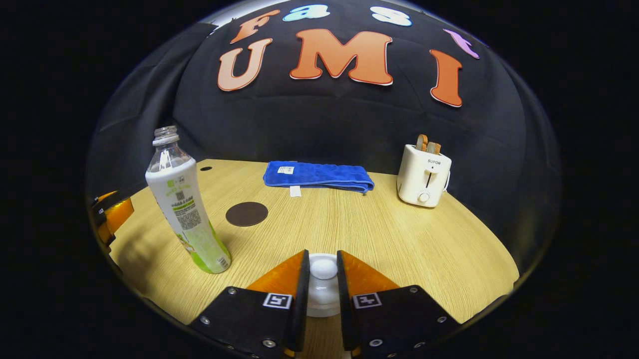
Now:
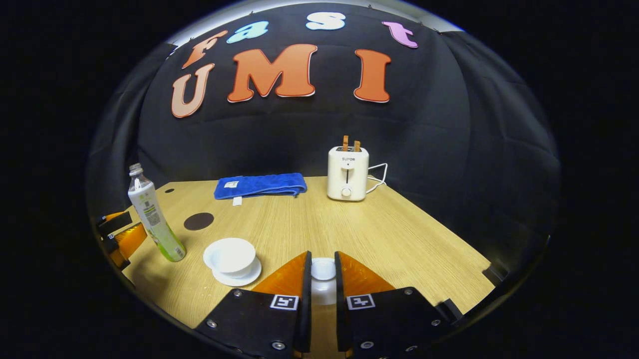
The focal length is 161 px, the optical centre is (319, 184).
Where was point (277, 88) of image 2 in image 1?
[351, 71]
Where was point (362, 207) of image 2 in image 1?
[435, 215]
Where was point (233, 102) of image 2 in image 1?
[296, 79]
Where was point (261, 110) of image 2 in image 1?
[329, 92]
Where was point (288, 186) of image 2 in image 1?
[356, 181]
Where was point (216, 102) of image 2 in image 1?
[273, 78]
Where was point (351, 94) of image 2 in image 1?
[428, 92]
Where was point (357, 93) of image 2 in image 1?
[433, 93]
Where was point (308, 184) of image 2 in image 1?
[374, 181]
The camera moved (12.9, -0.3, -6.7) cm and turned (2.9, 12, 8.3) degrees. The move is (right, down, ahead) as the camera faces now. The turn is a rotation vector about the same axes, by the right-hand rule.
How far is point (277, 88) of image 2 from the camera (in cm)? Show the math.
Same point in image 1: (351, 71)
Lens distortion: too large to triangulate
Depth ≈ 54.7 cm
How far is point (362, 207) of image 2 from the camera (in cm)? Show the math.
Same point in image 1: (435, 215)
Lens distortion: too large to triangulate
Depth ≈ 48.8 cm
